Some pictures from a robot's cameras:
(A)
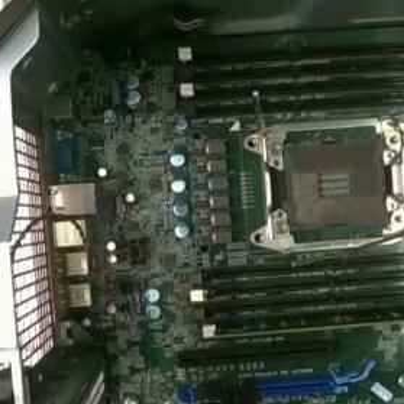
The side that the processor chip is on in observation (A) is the right.
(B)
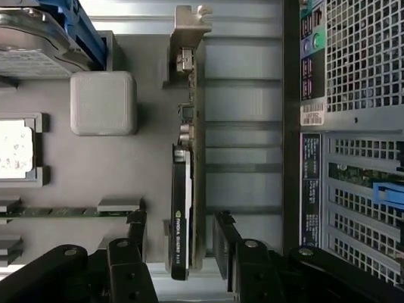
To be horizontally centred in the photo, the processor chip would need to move right.
